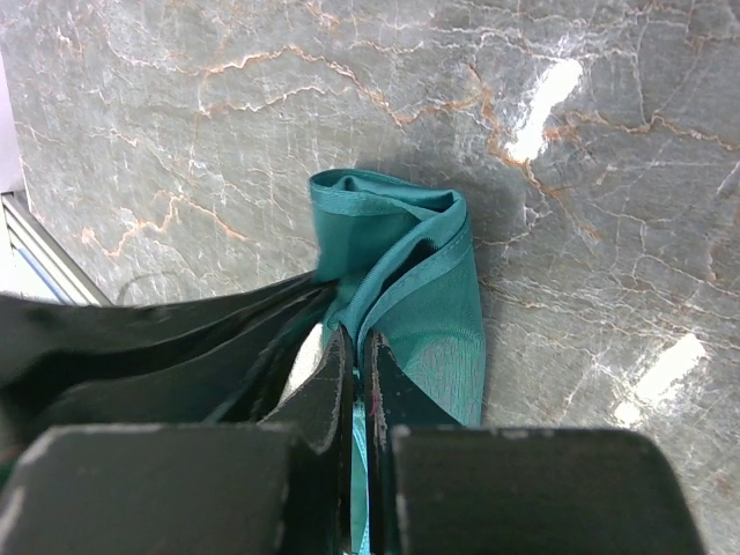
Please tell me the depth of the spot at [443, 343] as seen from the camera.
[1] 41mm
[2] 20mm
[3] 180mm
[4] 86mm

[3] 180mm

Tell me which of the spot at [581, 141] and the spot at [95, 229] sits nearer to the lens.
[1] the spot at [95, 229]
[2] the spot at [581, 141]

[2] the spot at [581, 141]

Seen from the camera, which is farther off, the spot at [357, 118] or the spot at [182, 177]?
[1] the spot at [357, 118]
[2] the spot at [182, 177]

[2] the spot at [182, 177]

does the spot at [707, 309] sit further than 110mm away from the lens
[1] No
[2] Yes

[2] Yes

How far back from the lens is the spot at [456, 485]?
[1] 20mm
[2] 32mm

[2] 32mm

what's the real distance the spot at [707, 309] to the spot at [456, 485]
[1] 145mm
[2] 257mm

[1] 145mm

